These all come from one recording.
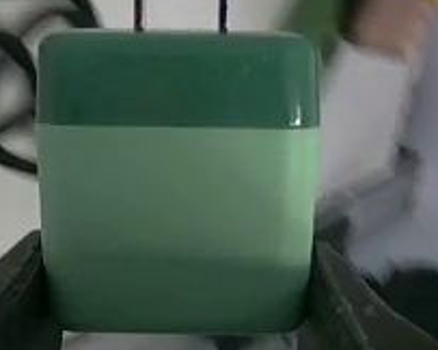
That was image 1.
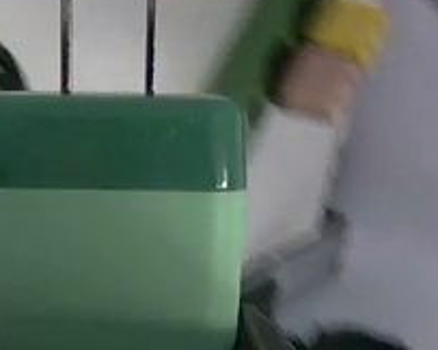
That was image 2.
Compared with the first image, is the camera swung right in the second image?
Yes
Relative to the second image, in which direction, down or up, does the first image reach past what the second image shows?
Down
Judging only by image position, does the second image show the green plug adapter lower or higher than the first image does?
Lower
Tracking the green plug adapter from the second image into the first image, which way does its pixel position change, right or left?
Right
